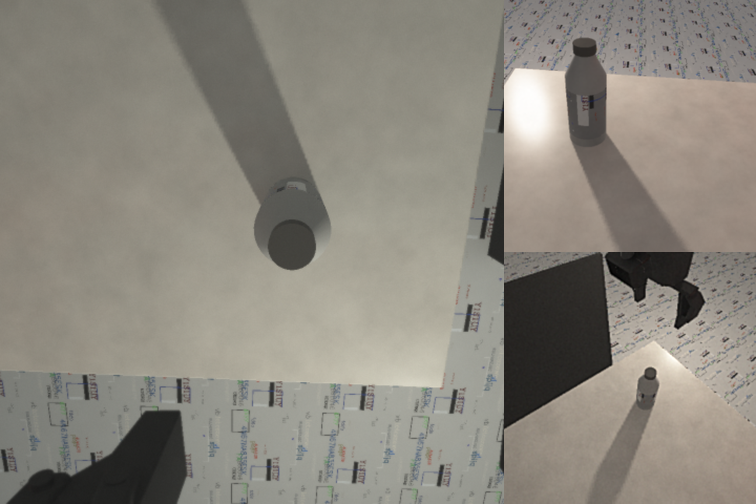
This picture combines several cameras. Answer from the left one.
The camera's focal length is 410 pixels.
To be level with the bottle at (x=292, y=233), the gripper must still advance 15.4 cm.
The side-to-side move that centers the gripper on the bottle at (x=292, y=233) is 1.6 cm left.
